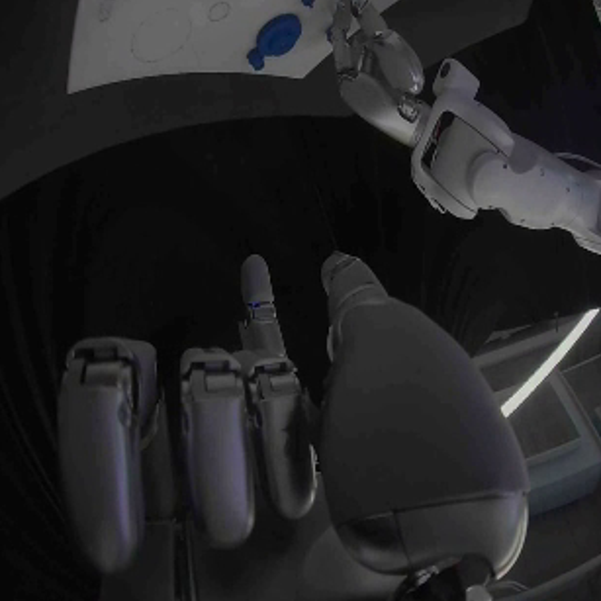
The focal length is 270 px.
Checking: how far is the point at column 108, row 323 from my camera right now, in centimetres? approximately 69 cm
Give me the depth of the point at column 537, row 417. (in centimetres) approximately 150 cm
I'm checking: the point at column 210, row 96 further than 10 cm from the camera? yep
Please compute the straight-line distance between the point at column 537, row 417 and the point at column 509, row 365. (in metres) approximately 0.60 m
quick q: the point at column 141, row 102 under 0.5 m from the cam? yep
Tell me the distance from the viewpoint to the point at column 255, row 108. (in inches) approximately 18 in
